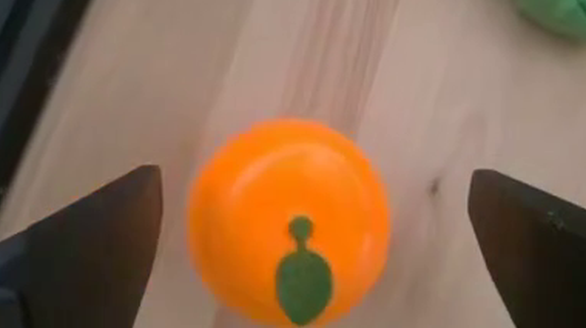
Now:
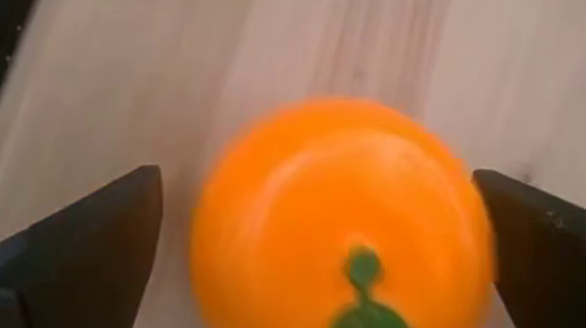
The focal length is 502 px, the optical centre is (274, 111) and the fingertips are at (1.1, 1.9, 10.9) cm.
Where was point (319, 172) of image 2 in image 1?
[274, 169]
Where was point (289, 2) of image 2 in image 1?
[263, 47]
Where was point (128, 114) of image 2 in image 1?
[142, 123]
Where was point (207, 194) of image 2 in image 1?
[198, 183]
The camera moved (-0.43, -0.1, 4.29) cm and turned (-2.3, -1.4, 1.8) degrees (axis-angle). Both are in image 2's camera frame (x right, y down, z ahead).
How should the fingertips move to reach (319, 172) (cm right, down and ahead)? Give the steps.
Match in image 1: (274, 169)
Lens distortion: small
Corrected for the turn = (274, 169) rotated by (2.3, 1.4, -1.8) degrees = (288, 148)
Disparity in x = 288 - 319 = -31 px
Pixels from centre = 288 - 274 = 14 px
Depth = (focal length · move right - pixels from centre · move ahead) / disparity = (502 · (-0.43) - 14 · 4.29) / (-31) = (-215.86 - 60.06) / (-31) = -275.92 / (-31) = 8.9 cm
Right of the camera = (x - centre x) · depth / focal length = (319 - 274) · 8.9 / 502 = 0.8 cm
Down from the camera = (y - centre y) · depth / focal length = (172 - 111) · 8.9 / 502 = 1.1 cm
Offset = (right, down, depth) - fingertips = (0.8, 1.1, 8.9) - (1.1, 1.9, 10.9) = (-0.3, -0.8, -2.0) cm
Would the fingertips close on that exact spot? maybe
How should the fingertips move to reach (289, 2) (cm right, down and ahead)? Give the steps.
Match in image 1: (263, 47)
Lens distortion: small
Corrected for the turn = (263, 47) rotated by (2.3, 1.4, -1.8) degrees = (273, 27)
Disparity in y = 27 - 2 = 25 px
Pixels from centre = 27 - 111 = -84 px
Depth = (focal length · move down - pixels from centre · move ahead) / disparity = (502 · (-0.1) - (-84) · 4.29) / 25 = (-50.2 - (-360.36)) / 25 = 310.16 / 25 = 12.4 cm
Right of the camera = (x - centre x) · depth / focal length = (289 - 274) · 12.4 / 502 = 0.4 cm
Down from the camera = (y - centre y) · depth / focal length = (2 - 111) · 12.4 / 502 = -2.7 cm
Offset = (right, down, depth) - fingertips = (0.4, -2.7, 12.4) - (1.1, 1.9, 10.9) = (-0.7, -4.6, 1.5) cm
Would the fingertips close on that exact spot? no
